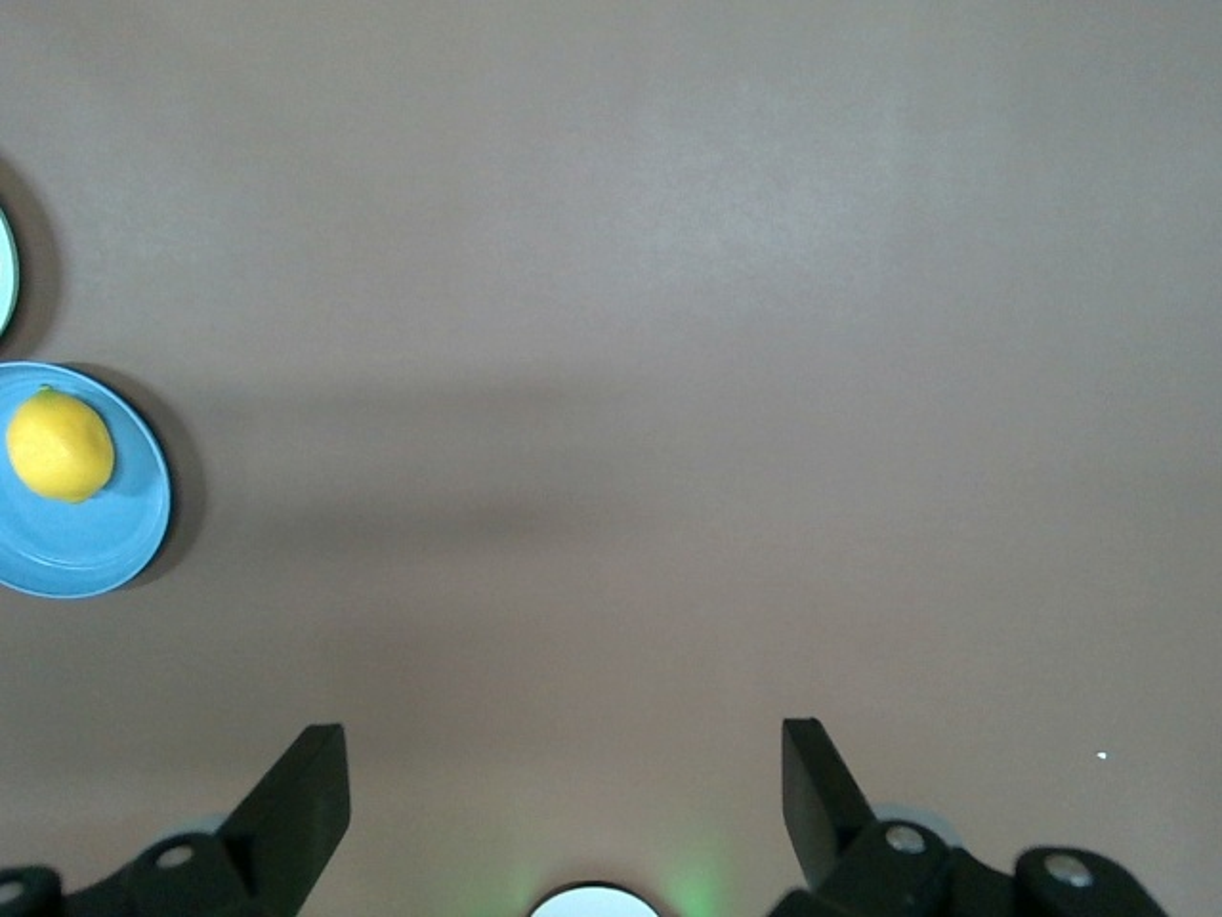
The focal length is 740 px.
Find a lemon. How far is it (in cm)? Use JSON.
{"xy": [62, 446], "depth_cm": 55.1}
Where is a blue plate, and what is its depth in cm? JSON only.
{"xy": [96, 551], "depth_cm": 62.5}
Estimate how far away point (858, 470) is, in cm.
61.2
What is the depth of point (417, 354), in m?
0.59
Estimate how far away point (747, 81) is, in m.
0.54
